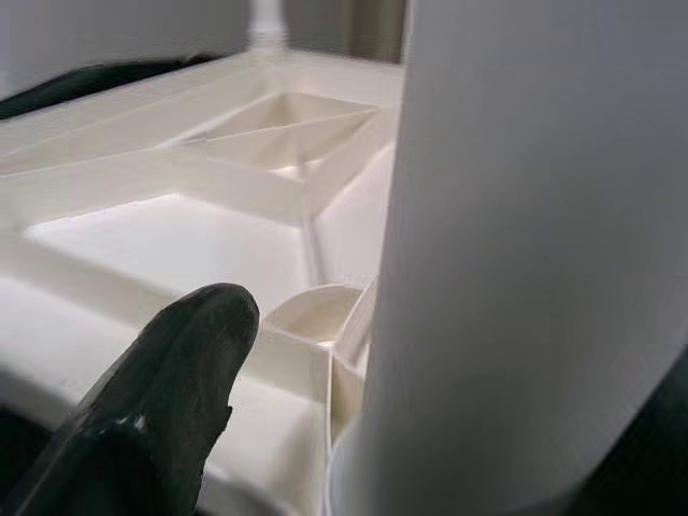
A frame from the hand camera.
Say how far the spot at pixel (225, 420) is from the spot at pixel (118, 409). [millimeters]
It's about 23 mm.
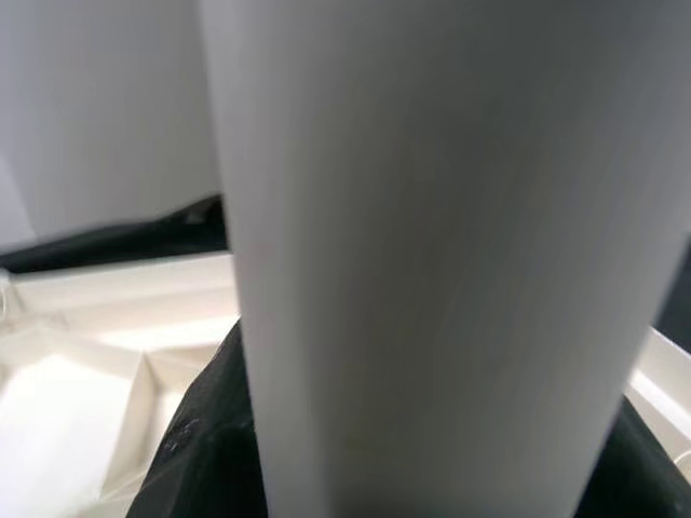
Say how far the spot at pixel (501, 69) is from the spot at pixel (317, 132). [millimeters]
It's about 19 mm.
